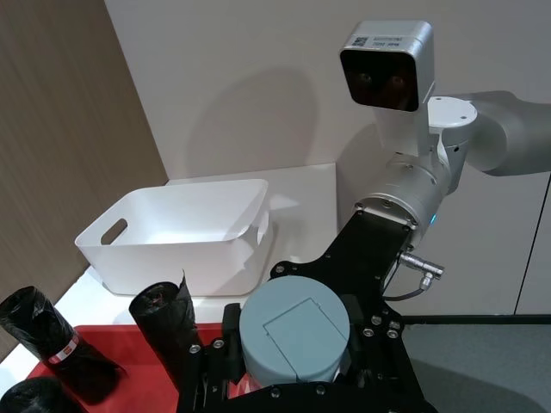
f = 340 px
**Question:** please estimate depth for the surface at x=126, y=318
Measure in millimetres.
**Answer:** 537 mm.

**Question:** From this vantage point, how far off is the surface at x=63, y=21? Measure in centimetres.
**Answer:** 65.7 cm.

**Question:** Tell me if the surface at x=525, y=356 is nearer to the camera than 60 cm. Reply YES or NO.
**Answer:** NO.

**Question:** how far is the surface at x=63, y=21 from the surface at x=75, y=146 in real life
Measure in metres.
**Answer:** 0.243 m.

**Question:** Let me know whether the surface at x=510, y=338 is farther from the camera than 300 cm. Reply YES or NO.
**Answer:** NO.

